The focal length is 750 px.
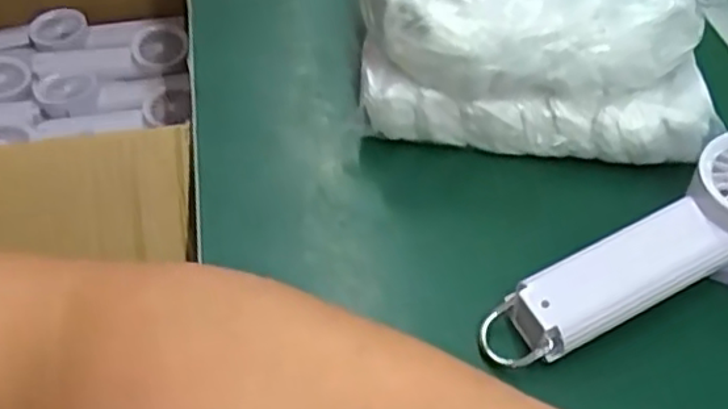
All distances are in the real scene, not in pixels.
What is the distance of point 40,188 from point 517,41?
32.1 cm

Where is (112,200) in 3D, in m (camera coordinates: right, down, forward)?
(-0.168, -0.003, 0.518)

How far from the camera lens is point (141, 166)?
0.503 m

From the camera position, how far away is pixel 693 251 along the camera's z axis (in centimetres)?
36.6

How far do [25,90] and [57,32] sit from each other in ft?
0.304

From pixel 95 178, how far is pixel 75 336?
246 mm

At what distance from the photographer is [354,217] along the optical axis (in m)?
0.428

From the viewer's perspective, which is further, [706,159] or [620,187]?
[620,187]

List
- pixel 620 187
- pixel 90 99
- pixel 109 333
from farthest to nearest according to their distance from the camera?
pixel 90 99
pixel 620 187
pixel 109 333

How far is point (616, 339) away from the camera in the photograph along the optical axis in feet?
1.217

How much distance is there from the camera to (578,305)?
0.355 metres

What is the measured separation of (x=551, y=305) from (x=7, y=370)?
230mm

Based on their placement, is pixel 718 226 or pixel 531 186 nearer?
pixel 718 226

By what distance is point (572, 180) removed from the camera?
468mm

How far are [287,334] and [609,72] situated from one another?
25.3 cm

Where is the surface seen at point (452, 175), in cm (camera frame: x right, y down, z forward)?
(5.7, -1.8, 47.4)

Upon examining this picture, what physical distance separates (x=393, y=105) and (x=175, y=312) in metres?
0.203

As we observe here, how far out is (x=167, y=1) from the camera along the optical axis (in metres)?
0.940

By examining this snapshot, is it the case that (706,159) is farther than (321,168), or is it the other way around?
(321,168)

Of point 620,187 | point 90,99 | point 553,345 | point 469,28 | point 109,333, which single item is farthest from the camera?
point 90,99

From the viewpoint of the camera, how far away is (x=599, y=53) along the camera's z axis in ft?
1.363

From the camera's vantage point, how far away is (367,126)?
1.480 ft

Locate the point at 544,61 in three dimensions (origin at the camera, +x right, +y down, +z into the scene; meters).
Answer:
(0.102, -0.081, 0.415)
